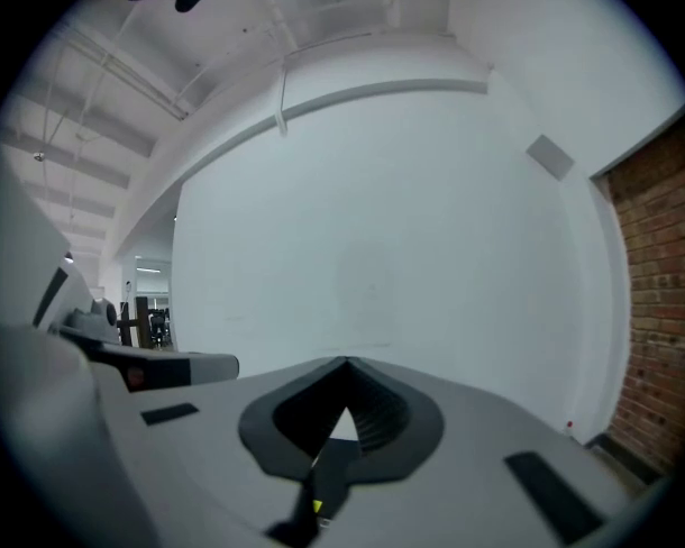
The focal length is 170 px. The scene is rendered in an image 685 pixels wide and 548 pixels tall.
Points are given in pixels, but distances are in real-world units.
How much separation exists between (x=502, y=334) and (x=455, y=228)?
42.0 cm

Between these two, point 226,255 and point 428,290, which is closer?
point 428,290

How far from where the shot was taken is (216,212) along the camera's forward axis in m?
0.823

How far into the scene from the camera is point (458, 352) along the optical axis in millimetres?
485

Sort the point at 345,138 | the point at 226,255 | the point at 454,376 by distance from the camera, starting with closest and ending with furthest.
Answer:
1. the point at 454,376
2. the point at 345,138
3. the point at 226,255

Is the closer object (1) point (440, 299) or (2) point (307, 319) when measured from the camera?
(1) point (440, 299)

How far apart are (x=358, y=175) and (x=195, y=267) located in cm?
103.7

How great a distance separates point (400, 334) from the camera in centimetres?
54.5

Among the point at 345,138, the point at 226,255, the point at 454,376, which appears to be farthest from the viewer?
the point at 226,255

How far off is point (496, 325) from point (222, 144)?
170.0 centimetres

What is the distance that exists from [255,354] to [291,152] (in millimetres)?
977

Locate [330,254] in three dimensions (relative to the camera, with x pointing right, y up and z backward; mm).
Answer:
(-44, 73, -627)

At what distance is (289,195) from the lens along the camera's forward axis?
692 mm

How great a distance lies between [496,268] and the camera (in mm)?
468

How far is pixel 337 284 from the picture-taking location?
614 mm

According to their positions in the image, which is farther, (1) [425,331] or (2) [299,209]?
(2) [299,209]

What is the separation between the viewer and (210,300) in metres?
0.793

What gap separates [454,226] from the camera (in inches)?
20.37

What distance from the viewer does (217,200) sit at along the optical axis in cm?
83.0

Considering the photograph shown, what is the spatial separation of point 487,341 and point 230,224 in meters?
1.241

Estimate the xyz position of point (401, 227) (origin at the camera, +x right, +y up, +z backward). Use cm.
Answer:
(20.8, 16.5, -56.6)

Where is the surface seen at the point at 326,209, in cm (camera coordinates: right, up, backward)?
(-6.5, 25.5, -64.2)

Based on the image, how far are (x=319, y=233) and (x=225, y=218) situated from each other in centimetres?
58.5
